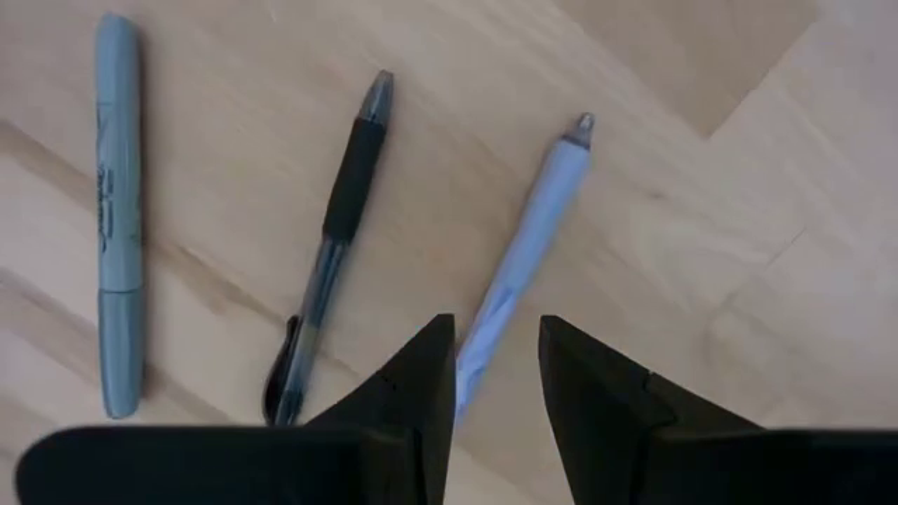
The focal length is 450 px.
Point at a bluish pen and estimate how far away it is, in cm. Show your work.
Position in the image: (522, 253)
Edges: (502, 259), (534, 273)
Apparent size = sqrt((534 - 502)**2 + (273 - 259)**2) = 35 px
Real size ~ 1.3 cm
Depth = focal length * real size / apparent size = 450 * 1.3 / 35 = 16.7 cm
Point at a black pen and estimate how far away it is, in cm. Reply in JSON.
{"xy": [330, 253], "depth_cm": 15.5}
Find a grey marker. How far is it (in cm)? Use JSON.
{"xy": [117, 211], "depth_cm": 14.9}
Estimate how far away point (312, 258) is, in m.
0.159
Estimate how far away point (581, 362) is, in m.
0.078
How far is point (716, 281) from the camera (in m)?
0.160
